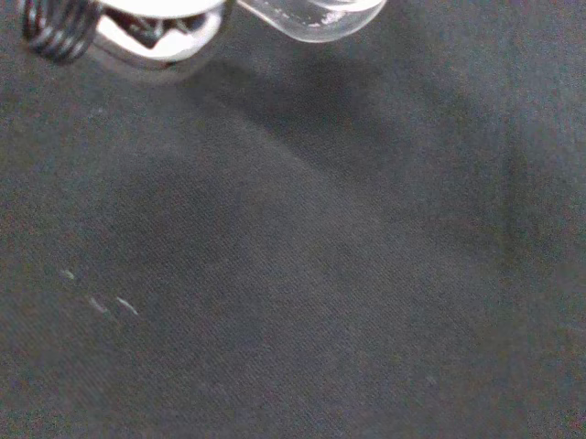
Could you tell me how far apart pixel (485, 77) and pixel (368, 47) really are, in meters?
0.042m
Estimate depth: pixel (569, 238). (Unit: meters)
It's 0.172m away.
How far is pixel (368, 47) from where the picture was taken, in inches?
The camera is 7.0in from pixel (368, 47).
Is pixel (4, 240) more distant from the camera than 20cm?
no
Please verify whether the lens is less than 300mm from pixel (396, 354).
yes
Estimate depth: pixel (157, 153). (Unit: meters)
About 0.144m from the camera.
